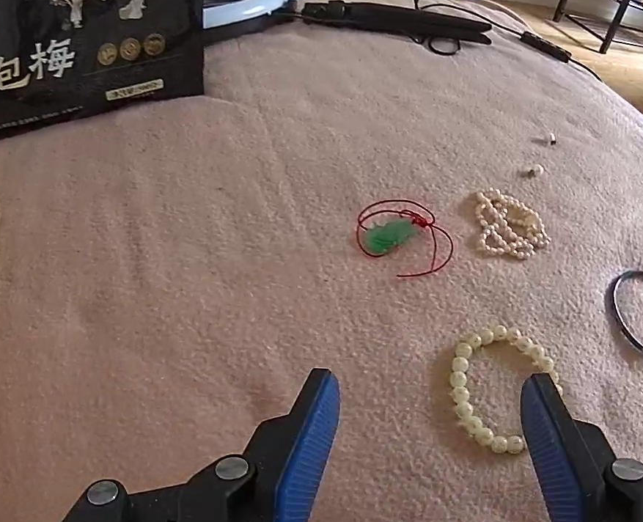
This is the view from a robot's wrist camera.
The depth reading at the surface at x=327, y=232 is 246mm.
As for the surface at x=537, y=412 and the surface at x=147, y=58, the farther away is the surface at x=147, y=58.
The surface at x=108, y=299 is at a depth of 210mm.
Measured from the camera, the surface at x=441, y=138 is 308mm away.
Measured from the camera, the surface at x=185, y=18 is 291mm away.
